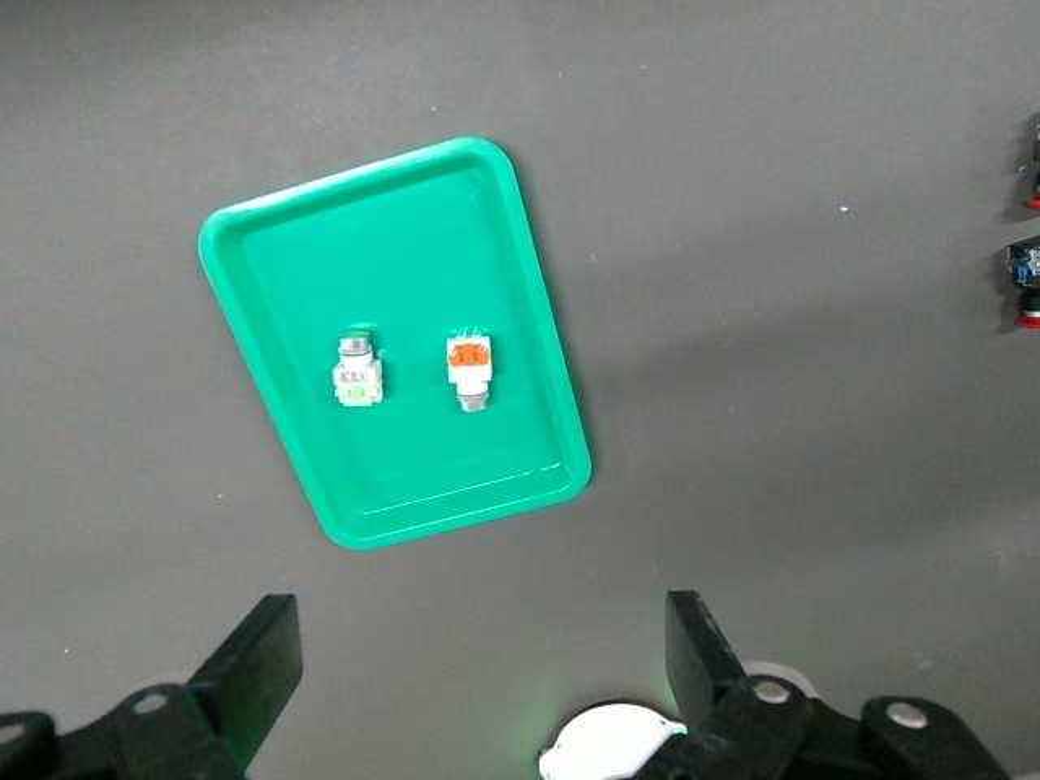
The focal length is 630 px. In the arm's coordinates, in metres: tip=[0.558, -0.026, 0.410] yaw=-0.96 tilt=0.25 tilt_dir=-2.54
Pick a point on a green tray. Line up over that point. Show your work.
Green tray: at (410, 247)
Where the gripper would land: (512, 312)
Offset right in the image ~ -0.085 m
Offset up in the image ~ 0.058 m
Image right, in the arm's axes = (cos(yaw), sin(yaw)) = (cos(-0.96), sin(-0.96)) = (0.574, -0.819)
Image up, in the arm's axes = (-sin(yaw), cos(yaw)) = (0.819, 0.574)
Move = offset right * image right + offset up * image up = -0.085 * (0.574, -0.819) + 0.058 * (0.819, 0.574) = (-0.001, 0.103) m
Target = tip + move = (0.558, -0.026) + (-0.001, 0.103) = (0.557, 0.077) m
Distance to move = sqrt((-0.001)**2 + 0.103**2) = 0.103 m
Lined up to begin with (within 0.02 m)? 0.103 >= 0.02, so no
